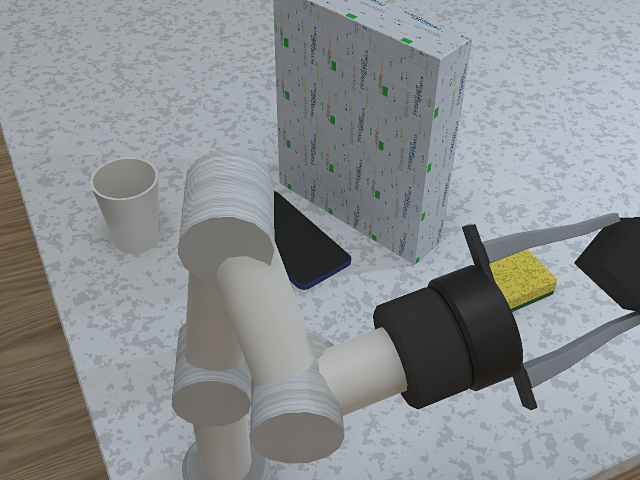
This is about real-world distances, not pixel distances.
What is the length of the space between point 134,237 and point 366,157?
0.281 m

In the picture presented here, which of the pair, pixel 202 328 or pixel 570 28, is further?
pixel 570 28

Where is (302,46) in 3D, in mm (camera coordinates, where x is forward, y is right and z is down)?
(901, -19, -209)

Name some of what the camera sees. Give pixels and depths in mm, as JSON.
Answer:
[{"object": "phone", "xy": [305, 247], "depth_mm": 978}, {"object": "cup", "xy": [131, 213], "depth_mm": 925}]

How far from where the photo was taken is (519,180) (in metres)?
1.081

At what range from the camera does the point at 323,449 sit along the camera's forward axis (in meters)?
0.538

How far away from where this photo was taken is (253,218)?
502mm

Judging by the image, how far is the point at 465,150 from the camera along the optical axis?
1126mm

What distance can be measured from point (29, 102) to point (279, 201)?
429 mm

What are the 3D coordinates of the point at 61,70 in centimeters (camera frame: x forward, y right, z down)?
(125.9, -39.1, -25.6)

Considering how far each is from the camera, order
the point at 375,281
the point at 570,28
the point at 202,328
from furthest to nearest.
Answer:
1. the point at 570,28
2. the point at 375,281
3. the point at 202,328

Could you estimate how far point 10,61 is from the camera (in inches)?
50.25

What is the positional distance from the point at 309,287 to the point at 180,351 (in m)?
0.315

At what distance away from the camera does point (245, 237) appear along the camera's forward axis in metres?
0.507

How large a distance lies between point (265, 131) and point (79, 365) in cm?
44.0

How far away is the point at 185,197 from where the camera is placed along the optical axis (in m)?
0.530

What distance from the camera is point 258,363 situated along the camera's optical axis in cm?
52.9

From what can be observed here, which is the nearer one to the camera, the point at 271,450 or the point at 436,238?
the point at 271,450
